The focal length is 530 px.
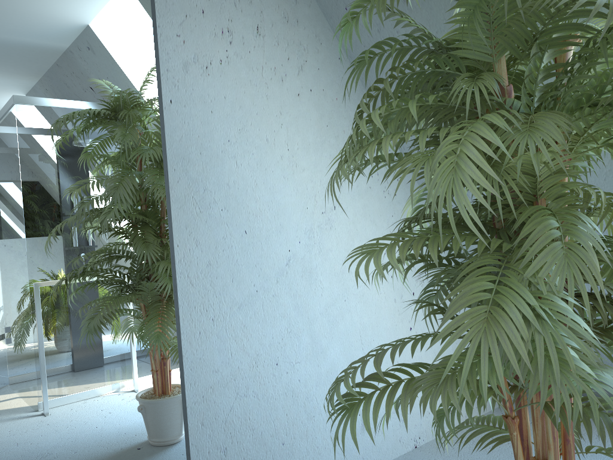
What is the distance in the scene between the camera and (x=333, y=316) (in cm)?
222

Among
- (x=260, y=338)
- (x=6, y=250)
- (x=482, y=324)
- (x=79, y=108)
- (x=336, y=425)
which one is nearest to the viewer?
(x=482, y=324)

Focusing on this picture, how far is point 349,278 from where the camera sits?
2.29 metres

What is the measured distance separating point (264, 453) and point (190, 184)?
3.37 feet

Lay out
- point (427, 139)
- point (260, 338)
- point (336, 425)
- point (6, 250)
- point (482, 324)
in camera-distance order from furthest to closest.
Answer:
point (427, 139), point (336, 425), point (260, 338), point (6, 250), point (482, 324)

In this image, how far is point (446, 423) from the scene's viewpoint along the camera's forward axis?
1218mm

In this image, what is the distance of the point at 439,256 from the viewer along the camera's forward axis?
1.38m

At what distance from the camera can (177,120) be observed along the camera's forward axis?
5.97 feet

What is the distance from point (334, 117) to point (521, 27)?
1.28m

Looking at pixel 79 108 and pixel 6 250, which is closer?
pixel 6 250

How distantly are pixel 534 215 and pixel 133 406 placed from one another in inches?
52.9

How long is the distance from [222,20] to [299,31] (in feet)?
1.19

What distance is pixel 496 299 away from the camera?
0.86 m

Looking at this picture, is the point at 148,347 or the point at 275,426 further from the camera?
the point at 275,426

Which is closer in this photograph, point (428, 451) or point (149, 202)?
point (149, 202)

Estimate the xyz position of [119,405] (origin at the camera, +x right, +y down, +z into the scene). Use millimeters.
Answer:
(-587, 551, 1666)

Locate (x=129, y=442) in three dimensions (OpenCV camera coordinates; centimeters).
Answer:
(-56, 67, 168)

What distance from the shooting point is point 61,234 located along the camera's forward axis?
158 cm

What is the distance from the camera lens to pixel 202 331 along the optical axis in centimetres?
184

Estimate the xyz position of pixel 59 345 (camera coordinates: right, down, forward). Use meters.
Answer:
(-0.73, 0.34, 1.56)

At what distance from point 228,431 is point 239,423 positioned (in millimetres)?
50

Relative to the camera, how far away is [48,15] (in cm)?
159

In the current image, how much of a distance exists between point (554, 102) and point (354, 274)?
1325 mm
